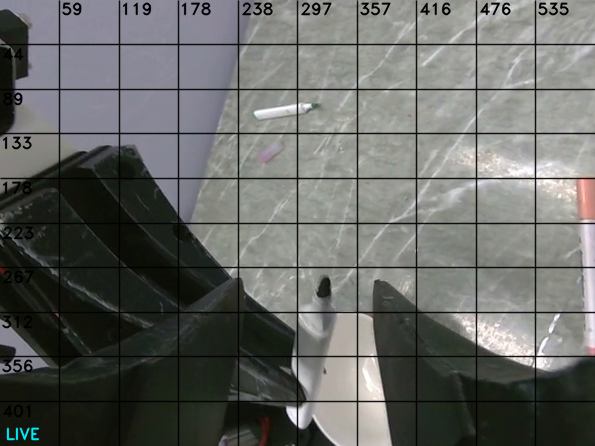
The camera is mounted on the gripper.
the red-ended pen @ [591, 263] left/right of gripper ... Right
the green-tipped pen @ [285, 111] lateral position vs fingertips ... Left 4.0 cm
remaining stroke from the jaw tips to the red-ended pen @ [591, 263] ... 8.1 cm
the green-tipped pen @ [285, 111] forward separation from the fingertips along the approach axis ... 35.4 cm
